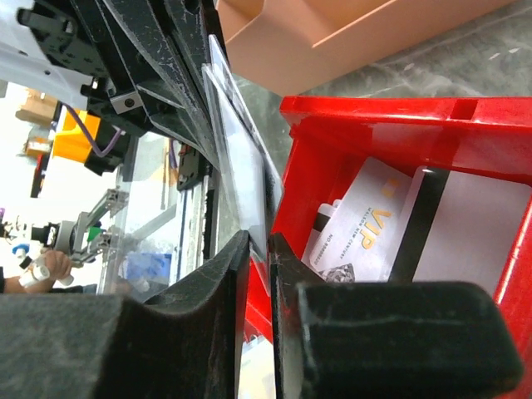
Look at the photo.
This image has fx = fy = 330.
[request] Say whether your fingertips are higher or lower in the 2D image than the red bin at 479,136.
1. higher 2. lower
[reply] 2
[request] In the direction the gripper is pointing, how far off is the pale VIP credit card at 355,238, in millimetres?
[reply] 29mm
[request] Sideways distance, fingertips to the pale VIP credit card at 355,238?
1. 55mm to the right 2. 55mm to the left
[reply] 1
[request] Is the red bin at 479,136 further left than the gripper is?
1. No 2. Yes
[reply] 1
